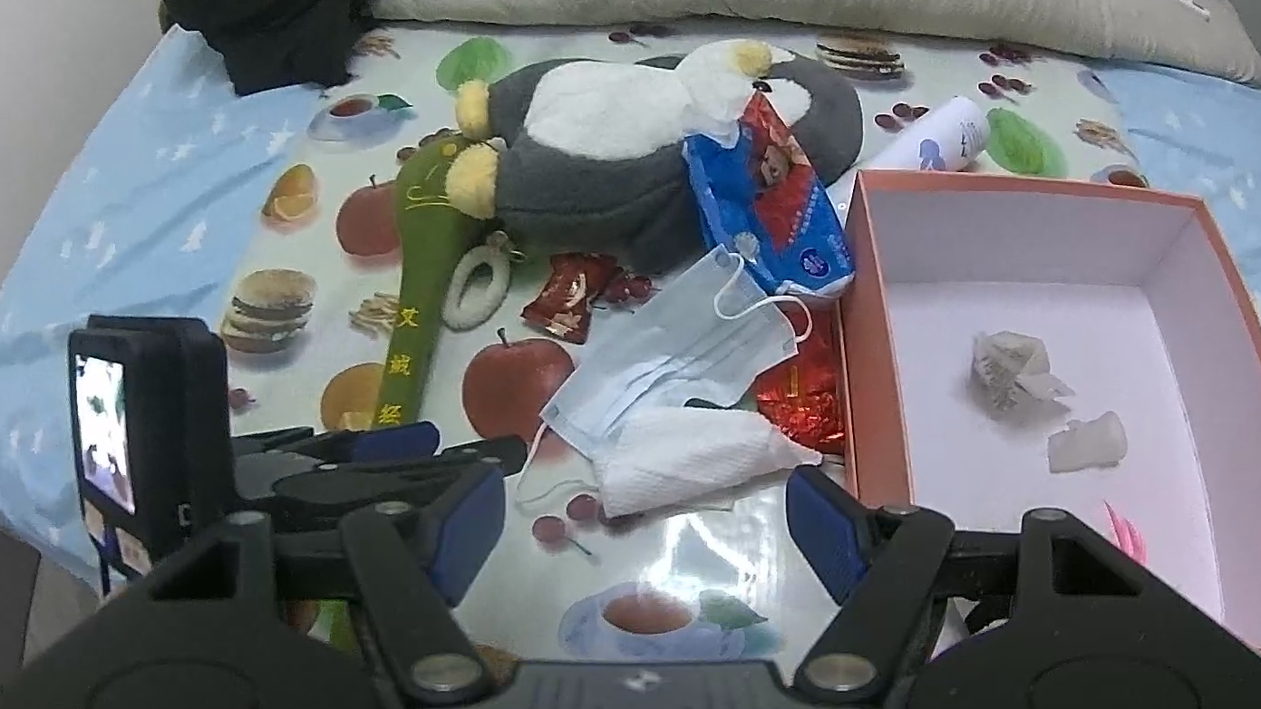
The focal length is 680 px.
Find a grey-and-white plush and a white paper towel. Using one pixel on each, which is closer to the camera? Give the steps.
Grey-and-white plush: pixel (635, 146), depth ≈ 46.9 cm
White paper towel: pixel (688, 455), depth ≈ 40.8 cm
Depths: 40.8 < 46.9
Answer: white paper towel
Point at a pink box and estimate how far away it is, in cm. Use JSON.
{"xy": [1088, 337], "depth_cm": 46.4}
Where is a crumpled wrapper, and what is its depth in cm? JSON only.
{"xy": [1010, 369], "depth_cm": 40.6}
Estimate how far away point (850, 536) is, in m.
0.094
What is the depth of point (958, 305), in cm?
49.1
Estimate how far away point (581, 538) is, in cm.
41.8
